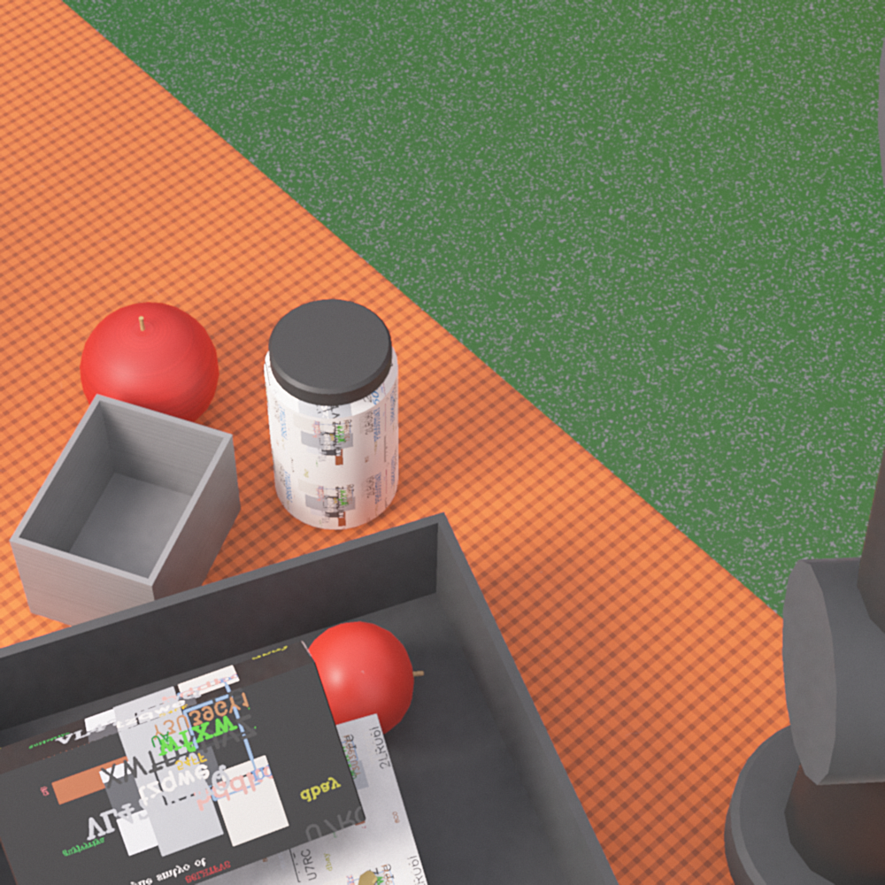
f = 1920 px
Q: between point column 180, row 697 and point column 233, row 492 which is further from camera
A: Point column 233, row 492
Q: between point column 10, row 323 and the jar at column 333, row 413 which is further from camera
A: Point column 10, row 323
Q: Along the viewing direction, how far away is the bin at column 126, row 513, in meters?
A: 1.148 metres
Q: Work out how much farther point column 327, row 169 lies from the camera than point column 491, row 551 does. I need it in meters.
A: 1.396 metres
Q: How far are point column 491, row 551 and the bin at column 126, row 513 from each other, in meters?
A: 0.220 metres
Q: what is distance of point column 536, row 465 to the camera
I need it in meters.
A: 1.179 metres
